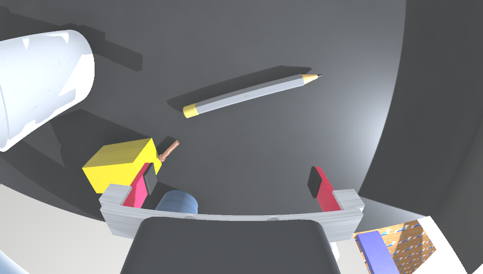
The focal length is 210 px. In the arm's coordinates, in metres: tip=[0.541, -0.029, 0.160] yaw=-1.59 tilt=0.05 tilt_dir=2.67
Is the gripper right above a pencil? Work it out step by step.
Pencil: pixel (248, 93)
Where the gripper would land: (235, 124)
Gap right in the picture: about 0.010 m
Gap up in the picture: about 0.033 m
Picture right, in the arm's axes = (cos(yaw), sin(yaw)) = (cos(-1.59), sin(-1.59)) = (-0.019, -1.000)
Picture up, in the arm's axes = (-sin(yaw), cos(yaw)) = (1.000, -0.019)
Move = gap right * picture right + gap up * picture up = 0.010 * (-0.019, -1.000) + 0.033 * (1.000, -0.019) = (0.033, -0.011) m
New position = tip + move = (0.541, -0.029) + (0.033, -0.011) = (0.574, -0.040) m
Distance to move = sqrt(0.033^2 + (-0.011)^2) = 0.035 m
Lined up (within 0.02 m)? 0.035 >= 0.02, so no
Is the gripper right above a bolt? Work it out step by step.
Bolt: pixel (168, 151)
Where the gripper would land: (235, 124)
Gap right in the picture: about -0.068 m
Gap up in the picture: about -0.030 m
Picture right, in the arm's axes = (cos(yaw), sin(yaw)) = (cos(-1.59), sin(-1.59)) = (-0.019, -1.000)
Picture up, in the arm's axes = (-sin(yaw), cos(yaw)) = (1.000, -0.019)
Move = gap right * picture right + gap up * picture up = -0.068 * (-0.019, -1.000) + (-0.030) * (1.000, -0.019) = (-0.029, 0.069) m
New position = tip + move = (0.541, -0.029) + (-0.029, 0.069) = (0.512, 0.040) m
Distance to move = sqrt((-0.029)^2 + 0.069^2) = 0.075 m
Lined up (within 0.02 m)? 0.075 >= 0.02, so no
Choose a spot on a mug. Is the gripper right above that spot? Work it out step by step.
Mug: pixel (41, 80)
Where the gripper would land: (235, 124)
Gap right in the picture: about -0.147 m
Gap up in the picture: about 0.066 m
Picture right, in the arm's axes = (cos(yaw), sin(yaw)) = (cos(-1.59), sin(-1.59)) = (-0.019, -1.000)
Picture up, in the arm's axes = (-sin(yaw), cos(yaw)) = (1.000, -0.019)
Move = gap right * picture right + gap up * picture up = -0.147 * (-0.019, -1.000) + 0.066 * (1.000, -0.019) = (0.069, 0.146) m
New position = tip + move = (0.541, -0.029) + (0.069, 0.146) = (0.610, 0.117) m
Distance to move = sqrt(0.069^2 + 0.146^2) = 0.161 m
Lined up (within 0.02 m)? 0.161 >= 0.02, so no
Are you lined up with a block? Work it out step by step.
Block: pixel (120, 163)
Where the gripper would land: (235, 124)
Gap right in the picture: about -0.103 m
Gap up in the picture: about -0.021 m
Picture right, in the arm's axes = (cos(yaw), sin(yaw)) = (cos(-1.59), sin(-1.59)) = (-0.019, -1.000)
Picture up, in the arm's axes = (-sin(yaw), cos(yaw)) = (1.000, -0.019)
Move = gap right * picture right + gap up * picture up = -0.103 * (-0.019, -1.000) + (-0.021) * (1.000, -0.019) = (-0.019, 0.103) m
New position = tip + move = (0.541, -0.029) + (-0.019, 0.103) = (0.522, 0.074) m
Distance to move = sqrt((-0.019)^2 + 0.103^2) = 0.105 m
Lined up (within 0.02 m)? 0.105 >= 0.02, so no
